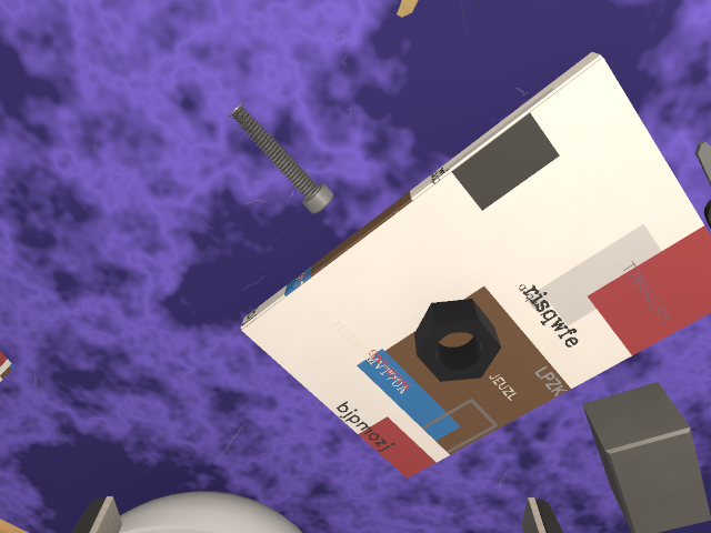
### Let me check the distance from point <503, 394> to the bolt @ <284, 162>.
15.6 cm.

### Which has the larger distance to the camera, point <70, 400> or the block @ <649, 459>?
Point <70, 400>.

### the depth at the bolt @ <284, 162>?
21.7 cm.

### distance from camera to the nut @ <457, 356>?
24.9 cm.

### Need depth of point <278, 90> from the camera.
21.2 cm.

